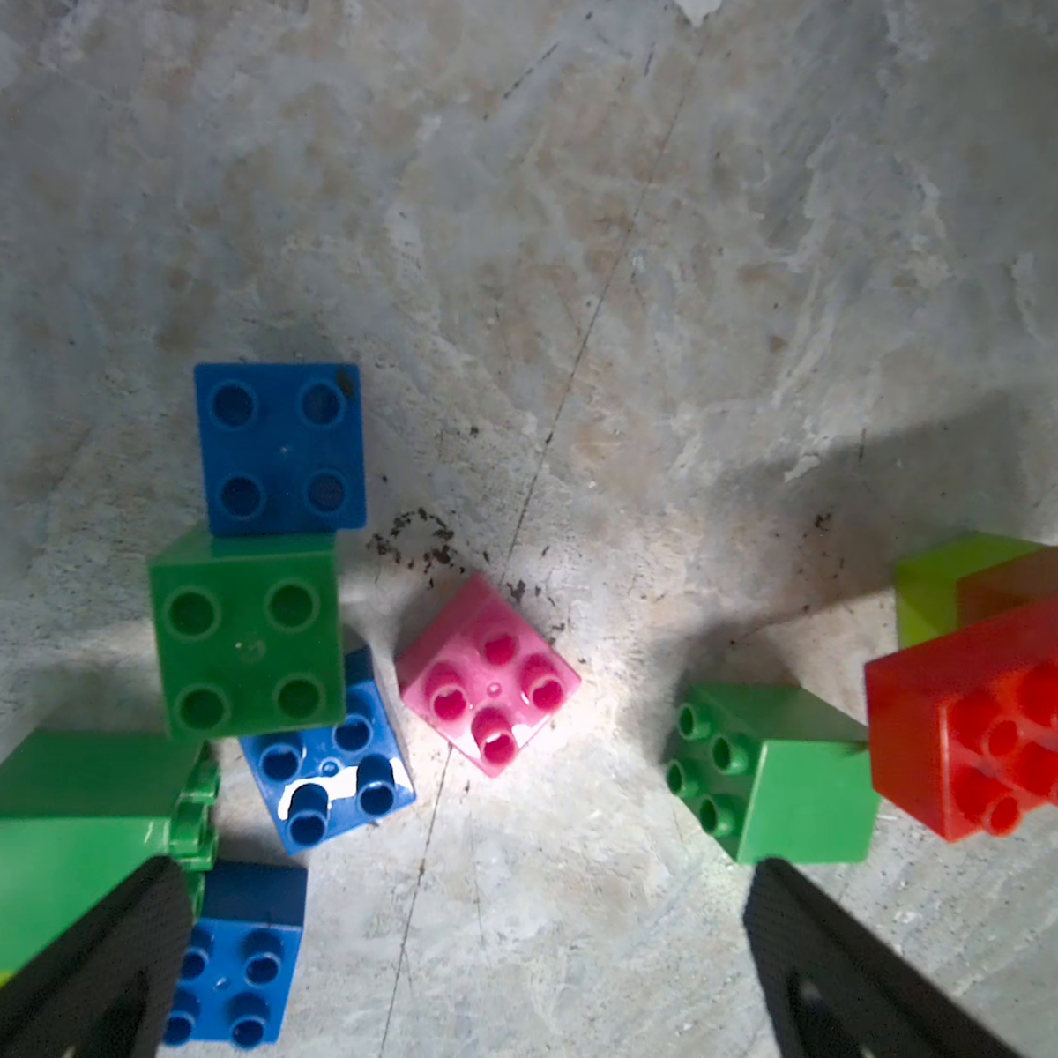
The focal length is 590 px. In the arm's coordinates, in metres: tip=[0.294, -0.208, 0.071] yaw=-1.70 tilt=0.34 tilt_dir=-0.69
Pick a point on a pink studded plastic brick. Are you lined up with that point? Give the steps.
Pink studded plastic brick: at (486, 681)
Going straight down, the gripper lands at: (430, 734)
Error right in the picture ≈ 0.014 m
Error up in the picture ≈ 0.011 m
Picture right, in the arm's axes = (cos(yaw), sin(yaw)) = (cos(-1.70), sin(-1.70)) = (-0.129, -0.992)
Picture up, in the arm's axes = (-sin(yaw), cos(yaw)) = (0.992, -0.129)
Move = error right * picture right + error up * picture up = 0.014 * (-0.129, -0.992) + 0.011 * (0.992, -0.129) = (0.009, -0.015) m
New position = tip + move = (0.294, -0.208) + (0.009, -0.015) = (0.303, -0.223) m
Distance to move = sqrt(0.009^2 + (-0.015)^2) = 0.017 m
Lined up (within 0.02 m)? 0.017 < 0.02, so yes
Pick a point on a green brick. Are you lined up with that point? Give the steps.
Green brick: at (768, 773)
Going straight down, the gripper lands at: (430, 734)
Error right in the picture ≈ 0.082 m
Error up in the picture ≈ -0.013 m
Picture right, in the arm's axes = (cos(yaw), sin(yaw)) = (cos(-1.70), sin(-1.70)) = (-0.129, -0.992)
Picture up, in the arm's axes = (-sin(yaw), cos(yaw)) = (0.992, -0.129)
Move = error right * picture right + error up * picture up = 0.082 * (-0.129, -0.992) + (-0.013) * (0.992, -0.129) = (-0.023, -0.080) m
New position = tip + move = (0.294, -0.208) + (-0.023, -0.080) = (0.271, -0.288) m
Distance to move = sqrt((-0.023)^2 + (-0.080)^2) = 0.083 m
Lined up (within 0.02 m)? 0.083 >= 0.02, so no
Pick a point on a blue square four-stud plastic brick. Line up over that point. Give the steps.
Blue square four-stud plastic brick: at (279, 413)
Going straight down, the gripper lands at: (430, 734)
Error right in the picture ≈ -0.029 m
Error up in the picture ≈ 0.069 m
Picture right, in the arm's axes = (cos(yaw), sin(yaw)) = (cos(-1.70), sin(-1.70)) = (-0.129, -0.992)
Picture up, in the arm's axes = (-sin(yaw), cos(yaw)) = (0.992, -0.129)
Move = error right * picture right + error up * picture up = -0.029 * (-0.129, -0.992) + 0.069 * (0.992, -0.129) = (0.072, 0.020) m
New position = tip + move = (0.294, -0.208) + (0.072, 0.020) = (0.366, -0.188) m
Distance to move = sqrt(0.072^2 + 0.020^2) = 0.075 m
Lined up already (within 0.02 m)? 0.075 >= 0.02, so no
